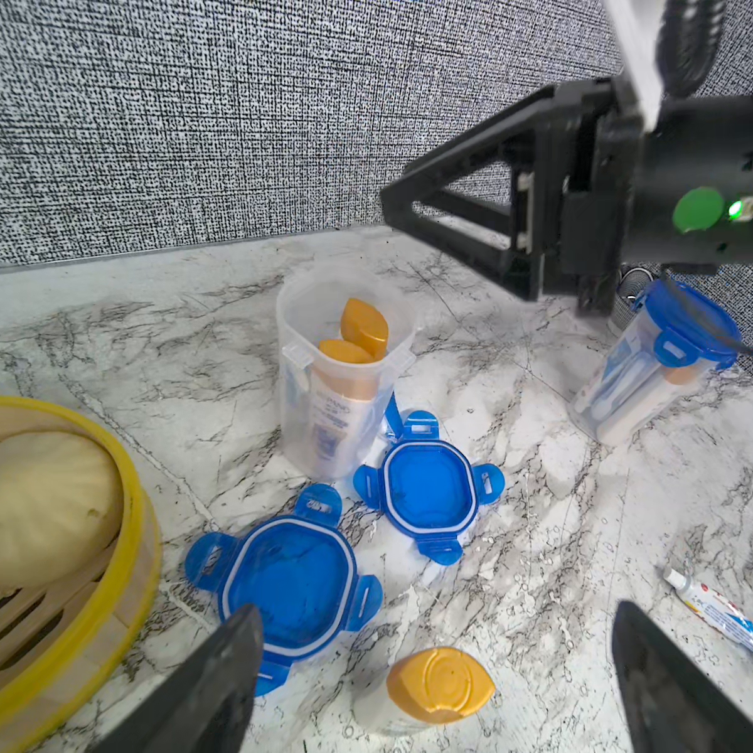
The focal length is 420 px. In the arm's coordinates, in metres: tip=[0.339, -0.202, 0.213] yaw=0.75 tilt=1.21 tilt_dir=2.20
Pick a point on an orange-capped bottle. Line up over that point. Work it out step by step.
Orange-capped bottle: at (439, 684)
Where the gripper would land: (326, 716)
Error right in the image ≈ 0.031 m
Error up in the image ≈ 0.001 m
Image right, in the arm's axes = (cos(yaw), sin(yaw)) = (cos(0.75), sin(0.75)) = (0.732, 0.682)
Image up, in the arm's axes = (-sin(yaw), cos(yaw)) = (-0.682, 0.732)
Move = error right · image right + error up · image up = 0.031 · (0.732, 0.682) + 0.001 · (-0.682, 0.732) = (0.022, 0.022) m
New position = tip + move = (0.339, -0.202) + (0.022, 0.022) = (0.361, -0.180) m
Length of the move = √(0.022² + 0.022²) = 0.031 m
Lined up before moving (within 0.02 m)? 0.031 ≥ 0.02, so no
